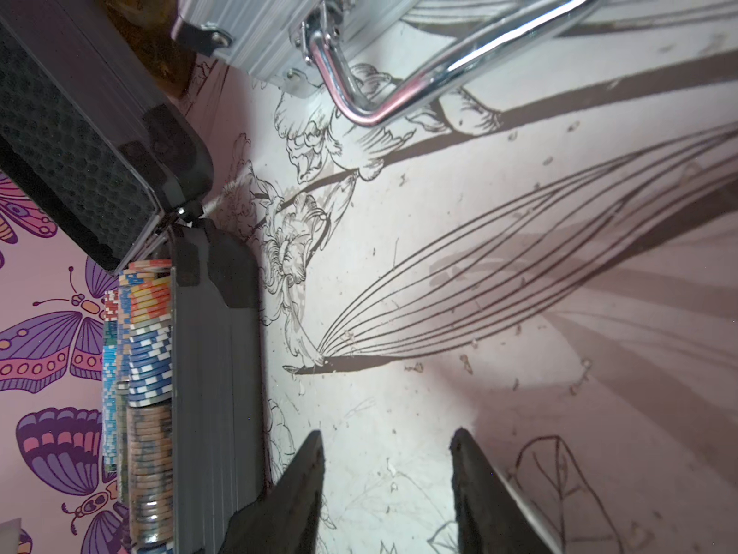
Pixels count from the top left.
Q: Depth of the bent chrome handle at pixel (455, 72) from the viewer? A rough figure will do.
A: ~4 inches.
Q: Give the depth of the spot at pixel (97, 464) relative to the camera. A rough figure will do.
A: ~21 inches.
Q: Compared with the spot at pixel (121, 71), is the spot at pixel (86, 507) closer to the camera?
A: No.
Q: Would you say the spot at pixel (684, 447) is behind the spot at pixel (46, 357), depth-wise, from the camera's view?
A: No.
